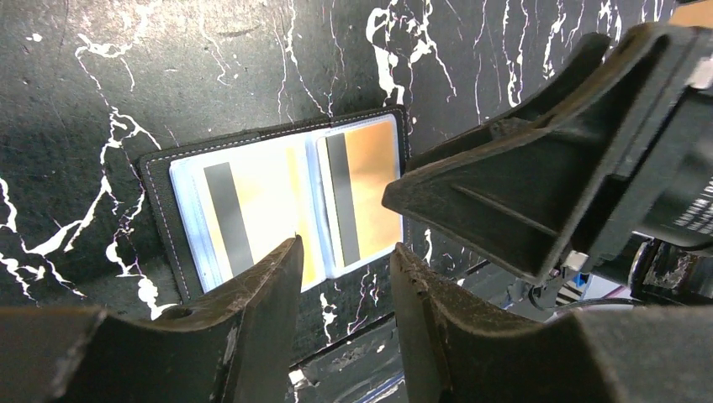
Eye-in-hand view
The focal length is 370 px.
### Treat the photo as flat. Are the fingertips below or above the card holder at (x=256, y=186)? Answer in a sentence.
The fingertips appear below the card holder at (x=256, y=186) in the photo.

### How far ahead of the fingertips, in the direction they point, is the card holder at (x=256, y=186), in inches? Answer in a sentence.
To be level with the card holder at (x=256, y=186), the gripper must still advance 1.8 inches.

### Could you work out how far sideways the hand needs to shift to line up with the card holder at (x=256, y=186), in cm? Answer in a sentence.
In the left-right direction, the card holder at (x=256, y=186) is displaced from the claw by 4.7 centimeters to the left.

